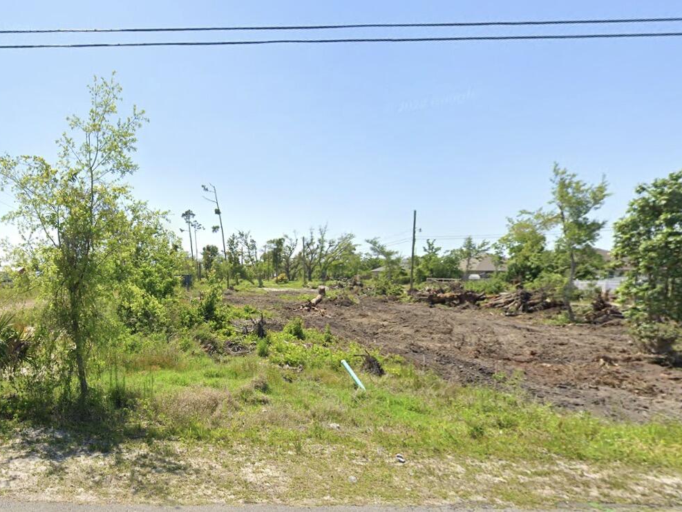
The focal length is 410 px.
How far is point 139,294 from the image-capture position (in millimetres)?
7084

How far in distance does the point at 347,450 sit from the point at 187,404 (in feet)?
9.23

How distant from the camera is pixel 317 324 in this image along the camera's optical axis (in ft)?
64.2

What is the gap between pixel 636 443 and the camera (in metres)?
5.80

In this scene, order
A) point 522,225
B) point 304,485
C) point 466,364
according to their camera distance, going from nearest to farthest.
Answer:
point 304,485, point 466,364, point 522,225

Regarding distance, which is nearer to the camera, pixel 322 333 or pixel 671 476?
pixel 671 476

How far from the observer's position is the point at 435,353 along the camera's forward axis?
13.4 meters

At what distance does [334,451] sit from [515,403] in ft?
14.5

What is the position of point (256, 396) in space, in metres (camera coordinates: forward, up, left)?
(7.56, -2.60, 1.56)

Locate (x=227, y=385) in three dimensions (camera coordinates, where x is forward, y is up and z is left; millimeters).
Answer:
(8219, -2602, 2283)

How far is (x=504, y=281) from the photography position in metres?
40.3

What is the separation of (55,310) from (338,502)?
5.04 metres

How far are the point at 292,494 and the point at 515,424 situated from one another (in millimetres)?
4175

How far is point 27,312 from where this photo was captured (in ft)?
21.0

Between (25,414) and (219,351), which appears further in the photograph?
(219,351)

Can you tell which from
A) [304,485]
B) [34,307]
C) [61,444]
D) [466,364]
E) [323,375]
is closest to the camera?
[304,485]

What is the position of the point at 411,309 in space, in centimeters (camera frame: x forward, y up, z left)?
(2674, -355, -460)

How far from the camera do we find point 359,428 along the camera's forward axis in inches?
248

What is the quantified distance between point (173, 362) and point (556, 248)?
20.4 m

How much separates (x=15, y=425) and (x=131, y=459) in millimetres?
2273

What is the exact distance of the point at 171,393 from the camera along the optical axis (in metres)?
7.18

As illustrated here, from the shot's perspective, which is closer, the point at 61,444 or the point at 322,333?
the point at 61,444

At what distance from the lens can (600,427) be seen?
6.63 metres
